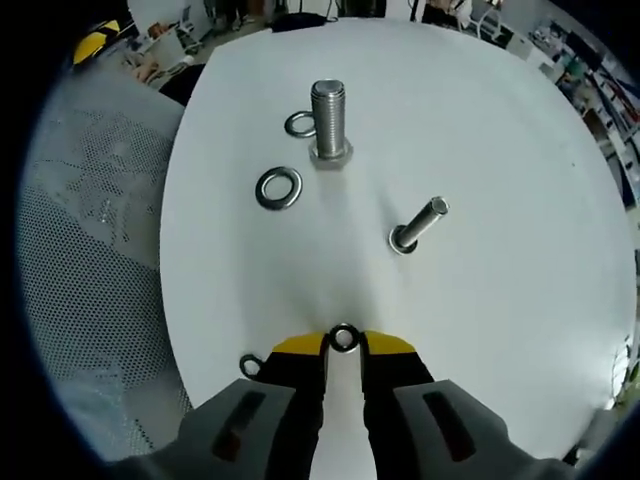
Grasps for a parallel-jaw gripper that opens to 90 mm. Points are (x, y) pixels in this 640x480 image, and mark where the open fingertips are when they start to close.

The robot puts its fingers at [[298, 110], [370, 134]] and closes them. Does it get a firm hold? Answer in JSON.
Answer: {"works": true}

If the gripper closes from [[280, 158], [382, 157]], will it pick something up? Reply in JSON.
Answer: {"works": false, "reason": "misses"}

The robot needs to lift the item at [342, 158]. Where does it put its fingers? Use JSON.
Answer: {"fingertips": [[283, 125], [376, 127]]}

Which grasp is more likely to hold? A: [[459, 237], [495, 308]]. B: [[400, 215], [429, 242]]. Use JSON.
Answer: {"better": "B", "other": "misses"}

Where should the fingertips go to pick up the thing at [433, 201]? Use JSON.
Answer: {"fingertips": [[396, 206], [435, 249]]}

